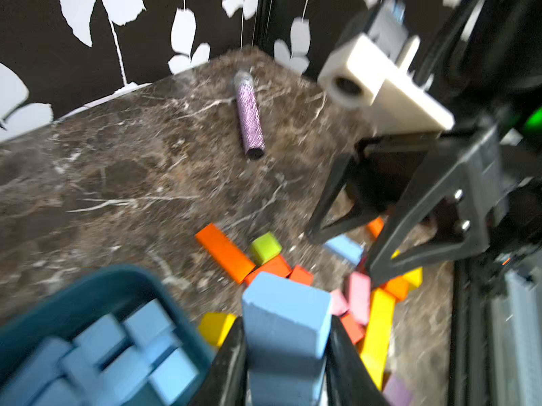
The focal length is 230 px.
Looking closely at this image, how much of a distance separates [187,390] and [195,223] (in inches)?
7.37

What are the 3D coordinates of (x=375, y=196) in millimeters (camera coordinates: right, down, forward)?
(92, -6, 197)

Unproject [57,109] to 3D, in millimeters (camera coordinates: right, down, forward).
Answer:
(-386, -159, 426)

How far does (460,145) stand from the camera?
0.12 m

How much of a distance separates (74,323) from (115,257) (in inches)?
3.03

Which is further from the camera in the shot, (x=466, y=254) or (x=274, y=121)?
(x=274, y=121)

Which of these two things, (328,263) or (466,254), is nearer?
(466,254)

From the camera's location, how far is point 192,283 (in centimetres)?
30.3

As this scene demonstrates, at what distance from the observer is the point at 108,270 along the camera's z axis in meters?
0.23

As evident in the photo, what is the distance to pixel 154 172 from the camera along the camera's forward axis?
1.268 feet

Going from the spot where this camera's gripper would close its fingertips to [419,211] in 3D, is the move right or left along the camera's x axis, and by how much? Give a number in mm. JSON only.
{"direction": "right", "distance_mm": 78}

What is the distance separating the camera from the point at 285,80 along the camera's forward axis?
2.081ft

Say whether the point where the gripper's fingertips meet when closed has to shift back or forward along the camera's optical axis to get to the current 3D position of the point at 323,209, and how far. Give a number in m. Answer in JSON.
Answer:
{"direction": "forward", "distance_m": 0.081}

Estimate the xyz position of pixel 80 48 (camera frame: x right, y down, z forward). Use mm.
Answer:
(-332, -253, 408)

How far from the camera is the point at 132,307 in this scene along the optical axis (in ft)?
0.90

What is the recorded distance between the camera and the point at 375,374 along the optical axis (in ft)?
0.82

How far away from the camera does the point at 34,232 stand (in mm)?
304

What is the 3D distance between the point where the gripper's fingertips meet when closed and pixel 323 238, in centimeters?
9.7

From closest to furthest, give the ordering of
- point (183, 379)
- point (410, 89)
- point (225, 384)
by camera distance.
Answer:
1. point (225, 384)
2. point (410, 89)
3. point (183, 379)

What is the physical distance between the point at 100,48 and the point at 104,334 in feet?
1.52

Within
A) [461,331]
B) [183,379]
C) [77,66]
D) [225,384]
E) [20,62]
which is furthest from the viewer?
[77,66]

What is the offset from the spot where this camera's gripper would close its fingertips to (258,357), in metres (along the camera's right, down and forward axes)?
(-0.009, 0.003, -0.015)

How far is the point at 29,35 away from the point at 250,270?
46.4 cm

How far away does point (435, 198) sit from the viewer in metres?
0.12

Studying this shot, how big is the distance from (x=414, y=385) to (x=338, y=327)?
30.1 centimetres

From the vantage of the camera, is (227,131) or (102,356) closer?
(102,356)

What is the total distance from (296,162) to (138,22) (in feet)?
1.35
